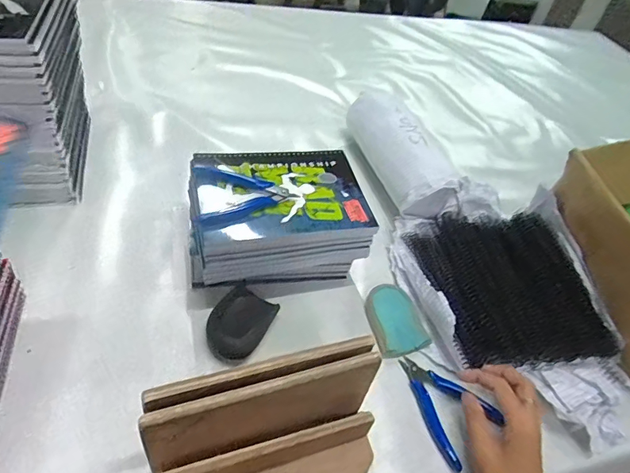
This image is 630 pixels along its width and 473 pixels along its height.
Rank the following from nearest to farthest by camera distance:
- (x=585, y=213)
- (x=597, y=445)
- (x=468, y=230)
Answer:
(x=597, y=445)
(x=585, y=213)
(x=468, y=230)

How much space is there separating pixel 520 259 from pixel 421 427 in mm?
277

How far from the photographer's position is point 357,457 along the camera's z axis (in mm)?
426

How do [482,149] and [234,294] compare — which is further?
[482,149]

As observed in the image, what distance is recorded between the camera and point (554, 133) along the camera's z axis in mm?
924

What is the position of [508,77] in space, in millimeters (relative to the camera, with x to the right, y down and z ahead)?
(457, -376, 1060)

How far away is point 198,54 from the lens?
3.132ft

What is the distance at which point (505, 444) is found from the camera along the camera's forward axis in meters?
0.412

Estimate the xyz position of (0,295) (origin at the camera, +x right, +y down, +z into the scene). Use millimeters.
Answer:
(-307, 58, 437)

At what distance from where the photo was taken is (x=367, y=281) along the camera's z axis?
0.616m

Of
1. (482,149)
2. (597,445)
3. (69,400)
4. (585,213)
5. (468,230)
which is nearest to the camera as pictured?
(69,400)

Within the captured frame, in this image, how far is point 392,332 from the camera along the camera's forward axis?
0.530 meters

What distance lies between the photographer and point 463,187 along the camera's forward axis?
25.62 inches

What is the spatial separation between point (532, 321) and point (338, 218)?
274 mm

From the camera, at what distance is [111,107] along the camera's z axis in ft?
2.476

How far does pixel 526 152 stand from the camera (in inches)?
33.55

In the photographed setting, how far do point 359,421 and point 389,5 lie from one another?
183.6cm

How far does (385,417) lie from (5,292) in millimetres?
407

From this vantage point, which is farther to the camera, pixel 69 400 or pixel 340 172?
pixel 340 172

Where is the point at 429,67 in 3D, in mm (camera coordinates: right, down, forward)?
(267, -393, 1044)

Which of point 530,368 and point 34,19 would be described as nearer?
point 34,19

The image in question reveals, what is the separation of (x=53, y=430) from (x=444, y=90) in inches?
36.24

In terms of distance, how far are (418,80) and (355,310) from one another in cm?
66.0
